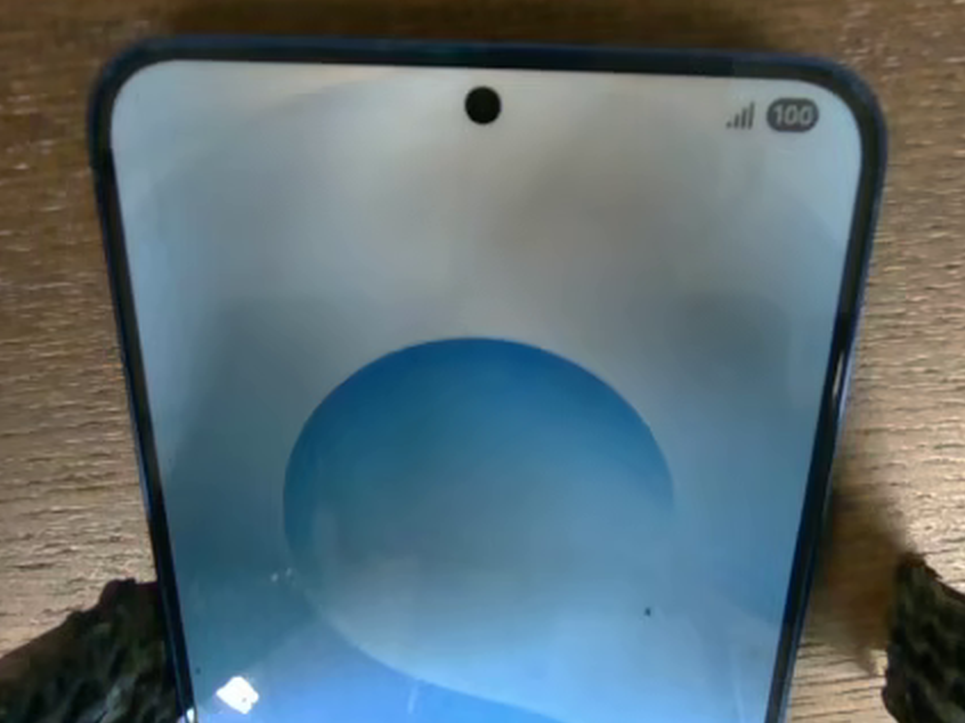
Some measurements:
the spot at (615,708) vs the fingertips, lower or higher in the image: lower
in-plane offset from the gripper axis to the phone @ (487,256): left 5 millimeters / up 49 millimeters
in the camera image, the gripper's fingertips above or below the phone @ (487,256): below
